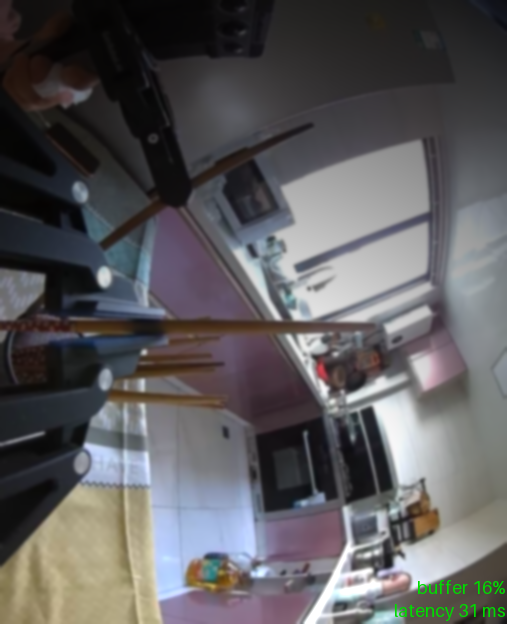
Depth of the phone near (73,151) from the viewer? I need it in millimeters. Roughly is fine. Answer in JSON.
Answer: {"answer_mm": 374}
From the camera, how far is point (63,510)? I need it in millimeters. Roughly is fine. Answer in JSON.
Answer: {"answer_mm": 166}
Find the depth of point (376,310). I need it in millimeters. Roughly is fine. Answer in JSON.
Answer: {"answer_mm": 2321}
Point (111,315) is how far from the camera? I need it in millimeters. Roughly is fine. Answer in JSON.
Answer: {"answer_mm": 79}
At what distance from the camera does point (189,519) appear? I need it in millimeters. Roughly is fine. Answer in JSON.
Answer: {"answer_mm": 1189}
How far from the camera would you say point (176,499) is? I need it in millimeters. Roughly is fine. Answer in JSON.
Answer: {"answer_mm": 1193}
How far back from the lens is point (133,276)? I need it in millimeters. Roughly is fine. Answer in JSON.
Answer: {"answer_mm": 447}
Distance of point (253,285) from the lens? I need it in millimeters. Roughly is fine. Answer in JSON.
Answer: {"answer_mm": 1071}
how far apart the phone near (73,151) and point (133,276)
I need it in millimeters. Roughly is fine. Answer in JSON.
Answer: {"answer_mm": 298}
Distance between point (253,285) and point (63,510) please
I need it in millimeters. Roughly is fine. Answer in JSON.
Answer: {"answer_mm": 973}
